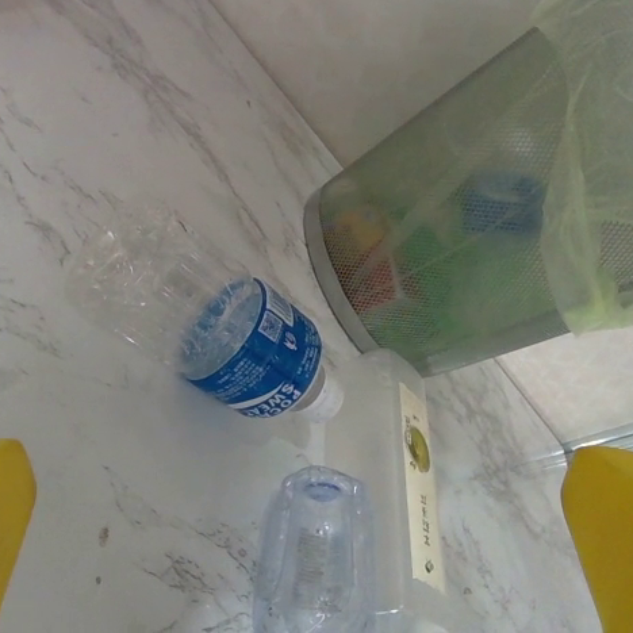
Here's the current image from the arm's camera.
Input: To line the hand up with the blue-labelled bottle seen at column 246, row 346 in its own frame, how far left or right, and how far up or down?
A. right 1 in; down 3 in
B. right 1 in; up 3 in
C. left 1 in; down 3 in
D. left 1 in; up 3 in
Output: C. left 1 in; down 3 in
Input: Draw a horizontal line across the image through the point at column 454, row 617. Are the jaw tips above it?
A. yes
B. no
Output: A. yes
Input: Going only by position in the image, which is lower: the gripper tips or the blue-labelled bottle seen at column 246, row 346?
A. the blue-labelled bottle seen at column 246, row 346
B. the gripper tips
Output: B. the gripper tips
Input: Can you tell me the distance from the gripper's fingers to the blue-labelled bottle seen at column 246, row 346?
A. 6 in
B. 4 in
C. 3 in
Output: A. 6 in
